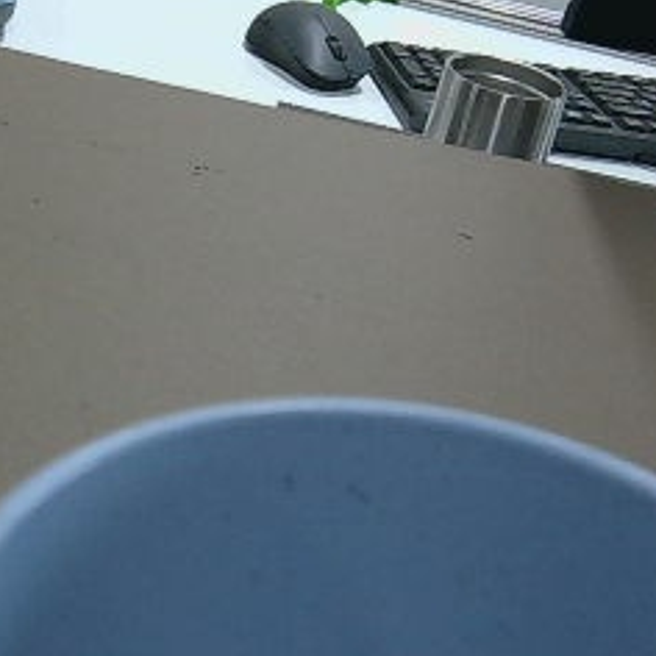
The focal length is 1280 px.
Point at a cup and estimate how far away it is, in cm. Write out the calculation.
Position in the image: (496, 107)
Edges: (438, 93), (560, 119)
Apparent span = √((560 - 438)² + (119 - 93)²) = 125 px
Real span ≈ 5.5 cm
Distance from the camera = focal length · real span / apparent span = 1280 · 5.5 / 125 = 56.3 cm
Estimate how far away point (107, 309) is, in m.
0.377
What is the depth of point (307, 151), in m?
0.514
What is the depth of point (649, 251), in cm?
48.8
